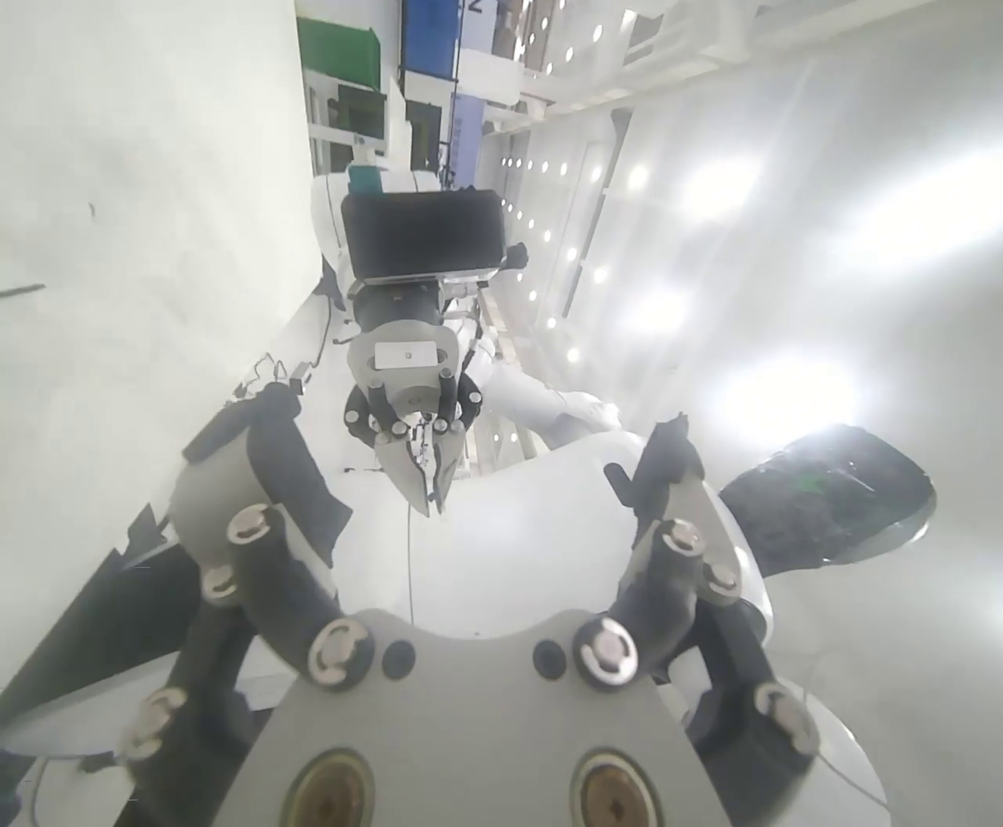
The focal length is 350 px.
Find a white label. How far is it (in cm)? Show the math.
Position in the image: (388, 354)
Edges: (374, 356), (437, 355)
Size in the image = √((437 - 374)² + (356 - 355)²) = 63 px
Real size ≈ 4.0 cm
Distance = focal length × real size / size in the image = 350 × 4.0 / 63 = 22.2 cm
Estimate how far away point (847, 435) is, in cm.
49.4
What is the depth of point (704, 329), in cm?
452.2
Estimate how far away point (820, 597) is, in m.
3.219
